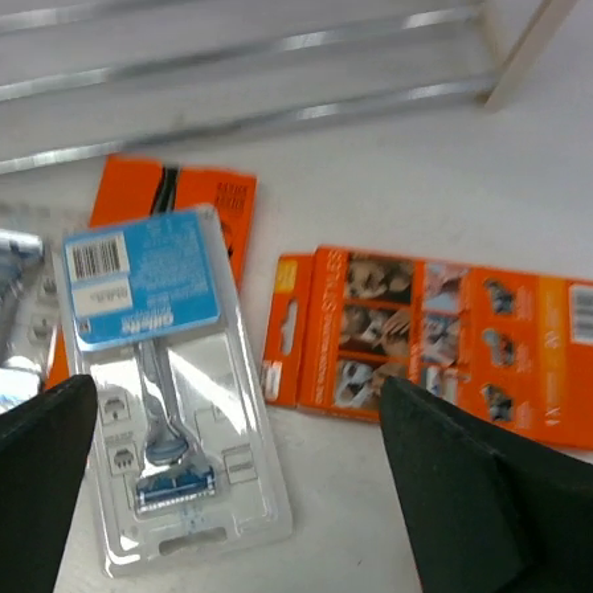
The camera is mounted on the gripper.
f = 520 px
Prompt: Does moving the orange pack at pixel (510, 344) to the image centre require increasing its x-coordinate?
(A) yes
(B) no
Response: B

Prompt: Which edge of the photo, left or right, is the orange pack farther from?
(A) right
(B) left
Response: B

